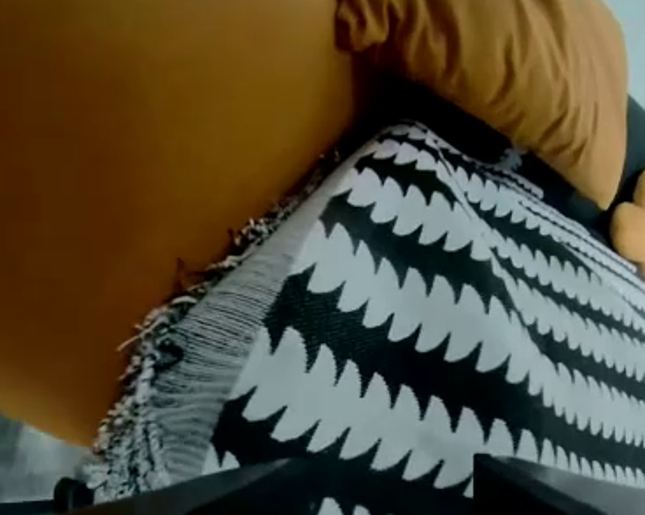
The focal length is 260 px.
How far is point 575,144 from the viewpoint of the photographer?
0.22m

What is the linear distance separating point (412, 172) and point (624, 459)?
0.950 feet

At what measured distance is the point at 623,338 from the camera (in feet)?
0.47

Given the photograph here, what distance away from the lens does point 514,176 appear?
0.41 meters

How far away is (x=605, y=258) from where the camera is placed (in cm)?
26.6

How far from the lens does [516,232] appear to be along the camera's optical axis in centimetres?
21.3

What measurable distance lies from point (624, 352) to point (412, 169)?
261 mm

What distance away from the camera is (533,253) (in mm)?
199

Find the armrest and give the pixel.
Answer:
[55, 184]

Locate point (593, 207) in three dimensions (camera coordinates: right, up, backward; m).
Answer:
(0.510, 0.139, -0.367)

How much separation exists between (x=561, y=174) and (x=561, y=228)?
3.08 inches

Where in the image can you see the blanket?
(493, 324)

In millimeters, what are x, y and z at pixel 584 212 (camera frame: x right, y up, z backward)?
(500, 127, -381)

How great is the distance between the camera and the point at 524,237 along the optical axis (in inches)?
8.25

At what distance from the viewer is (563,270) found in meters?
0.19
